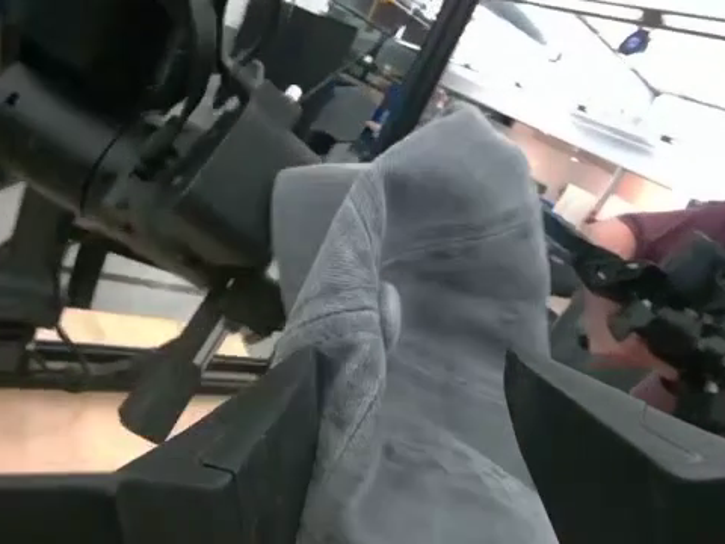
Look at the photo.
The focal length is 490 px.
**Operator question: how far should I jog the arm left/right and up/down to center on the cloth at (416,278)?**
Approximately 0.2in to the right and 0.4in up.

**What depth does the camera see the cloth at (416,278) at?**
The depth is 5.2in.

